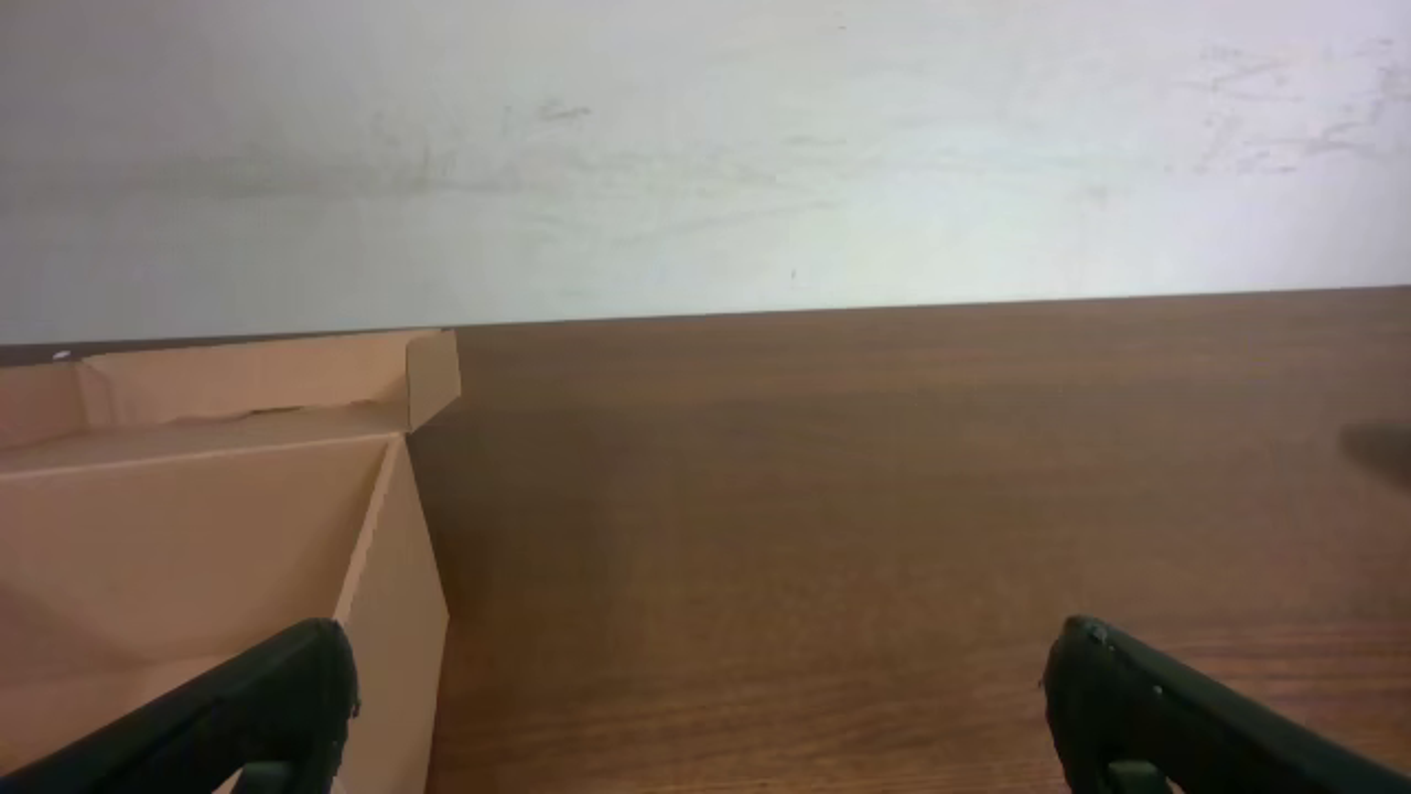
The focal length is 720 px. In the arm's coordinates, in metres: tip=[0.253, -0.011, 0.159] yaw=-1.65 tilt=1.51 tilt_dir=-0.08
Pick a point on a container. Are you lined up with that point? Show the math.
Container: pixel (199, 530)
Going straight down, the gripper lands: below the picture
Error right in the picture: about -0.201 m
Error up in the picture: about 0.151 m
Picture right, in the arm's axes = (cos(yaw), sin(yaw)) = (cos(-1.65), sin(-1.65)) = (-0.079, -0.997)
Picture up, in the arm's axes = (-sin(yaw), cos(yaw)) = (0.997, -0.079)
Move = error right * picture right + error up * picture up = -0.201 * (-0.079, -0.997) + 0.151 * (0.997, -0.079) = (0.166, 0.188) m
New position = tip + move = (0.253, -0.011) + (0.166, 0.188) = (0.419, 0.177) m
Length of the move = sqrt(0.166^2 + 0.188^2) = 0.251 m
Lined up (within 0.02 m)? 0.251 >= 0.02, so no
